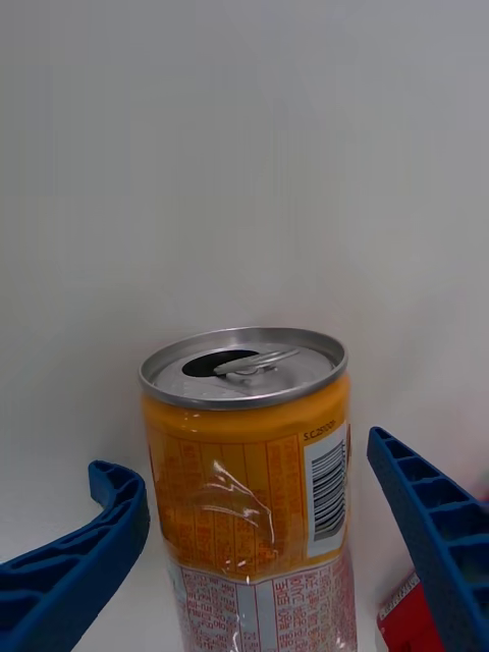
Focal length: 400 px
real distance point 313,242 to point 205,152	4.3 cm.
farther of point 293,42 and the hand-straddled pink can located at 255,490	Point 293,42.
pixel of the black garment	Not in this picture.
